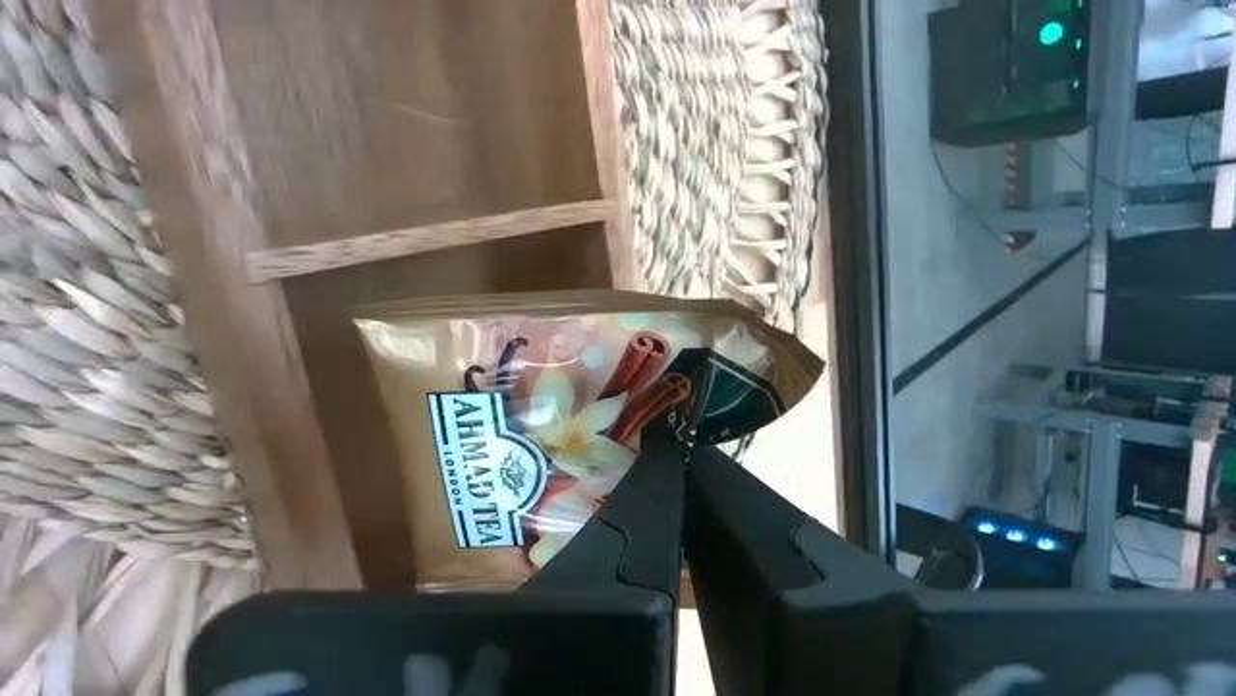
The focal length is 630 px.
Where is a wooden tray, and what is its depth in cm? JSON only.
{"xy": [375, 136], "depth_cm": 13.8}
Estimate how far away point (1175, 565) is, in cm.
264.2
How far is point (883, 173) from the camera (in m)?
0.290
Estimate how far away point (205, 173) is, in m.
0.084
